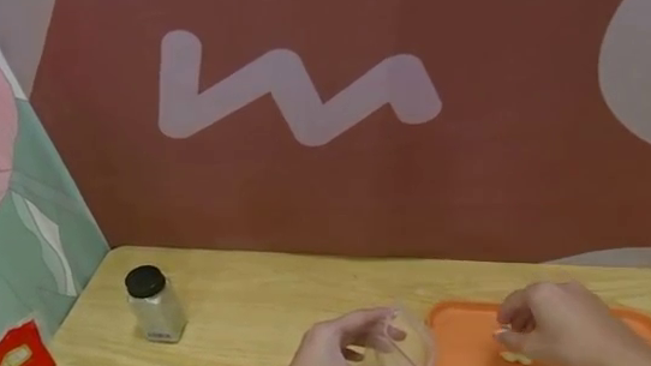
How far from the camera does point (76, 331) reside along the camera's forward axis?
65.7 centimetres

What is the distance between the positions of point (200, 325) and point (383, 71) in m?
0.374

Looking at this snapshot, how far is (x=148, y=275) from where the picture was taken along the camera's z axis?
59.0cm

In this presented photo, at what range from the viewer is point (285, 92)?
0.576 metres

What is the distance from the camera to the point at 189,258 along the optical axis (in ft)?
2.510

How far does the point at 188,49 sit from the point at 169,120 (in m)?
0.097

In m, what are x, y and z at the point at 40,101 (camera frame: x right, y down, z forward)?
(-0.330, -0.108, 0.633)

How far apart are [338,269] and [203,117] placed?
275 mm

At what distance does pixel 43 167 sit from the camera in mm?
650

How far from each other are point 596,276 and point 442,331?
18.9 centimetres

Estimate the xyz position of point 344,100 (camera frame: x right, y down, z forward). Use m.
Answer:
(0.017, -0.088, 0.577)

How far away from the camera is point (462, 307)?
2.151ft

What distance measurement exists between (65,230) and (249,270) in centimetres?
24.9

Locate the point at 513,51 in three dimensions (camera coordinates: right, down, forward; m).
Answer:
(0.160, -0.124, 0.551)

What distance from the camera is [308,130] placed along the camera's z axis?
0.602 metres

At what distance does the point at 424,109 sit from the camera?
0.577 meters

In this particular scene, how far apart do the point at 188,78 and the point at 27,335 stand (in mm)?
321

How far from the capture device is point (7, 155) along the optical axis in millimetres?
583
